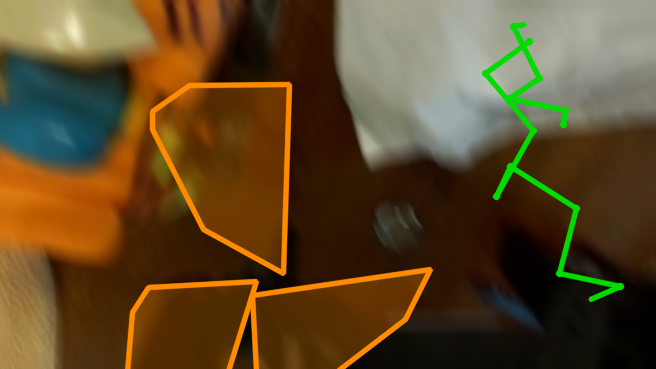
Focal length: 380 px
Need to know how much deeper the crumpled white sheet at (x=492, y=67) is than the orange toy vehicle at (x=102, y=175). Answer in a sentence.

It's 3.6 centimetres farther away.

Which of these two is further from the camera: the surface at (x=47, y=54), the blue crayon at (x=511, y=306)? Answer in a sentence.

I'd go with the blue crayon at (x=511, y=306).

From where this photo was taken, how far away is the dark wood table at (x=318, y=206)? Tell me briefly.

About 17.8 centimetres from the camera.

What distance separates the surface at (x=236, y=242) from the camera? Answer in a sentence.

I'd estimate 18.3 centimetres.

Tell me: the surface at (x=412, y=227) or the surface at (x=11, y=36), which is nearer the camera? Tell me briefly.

Should be the surface at (x=11, y=36).

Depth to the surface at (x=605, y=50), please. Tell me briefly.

Close to 14.1 centimetres.

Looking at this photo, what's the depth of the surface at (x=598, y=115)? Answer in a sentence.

I'd say 16.5 centimetres.

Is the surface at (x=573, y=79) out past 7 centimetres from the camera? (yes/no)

Yes.

